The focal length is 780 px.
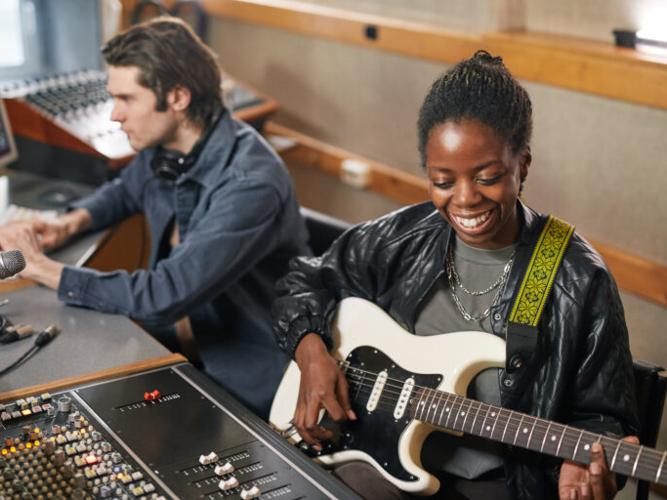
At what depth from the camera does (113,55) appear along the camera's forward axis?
2074 mm

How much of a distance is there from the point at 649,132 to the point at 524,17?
64 cm

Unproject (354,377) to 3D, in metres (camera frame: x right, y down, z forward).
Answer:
(0.04, 0.26, 1.62)

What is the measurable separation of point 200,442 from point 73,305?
0.66m

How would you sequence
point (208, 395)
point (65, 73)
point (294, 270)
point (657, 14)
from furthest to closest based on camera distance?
point (65, 73) → point (657, 14) → point (294, 270) → point (208, 395)

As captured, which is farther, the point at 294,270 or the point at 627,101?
the point at 627,101

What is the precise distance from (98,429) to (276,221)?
0.81m

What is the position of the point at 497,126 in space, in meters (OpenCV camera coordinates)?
(0.30, -0.22, 1.42)

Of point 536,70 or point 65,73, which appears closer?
point 536,70

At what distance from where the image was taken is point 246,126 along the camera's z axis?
7.11ft

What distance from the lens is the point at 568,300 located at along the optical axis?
143 cm

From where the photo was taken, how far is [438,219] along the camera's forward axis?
170 cm

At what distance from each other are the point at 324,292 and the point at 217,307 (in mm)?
441

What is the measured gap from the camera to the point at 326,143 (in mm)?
3588

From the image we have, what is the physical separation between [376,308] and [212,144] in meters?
0.69

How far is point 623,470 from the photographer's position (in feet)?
4.00

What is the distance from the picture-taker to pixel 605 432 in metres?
1.37

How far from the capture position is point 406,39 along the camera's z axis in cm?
304

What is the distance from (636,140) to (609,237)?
335mm

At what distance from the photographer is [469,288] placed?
1.60 m

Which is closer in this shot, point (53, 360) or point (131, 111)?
point (53, 360)

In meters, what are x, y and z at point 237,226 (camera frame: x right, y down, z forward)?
(-0.24, -0.06, 1.92)

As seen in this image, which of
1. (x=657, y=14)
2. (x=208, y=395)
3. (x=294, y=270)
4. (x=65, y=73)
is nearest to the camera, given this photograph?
(x=208, y=395)
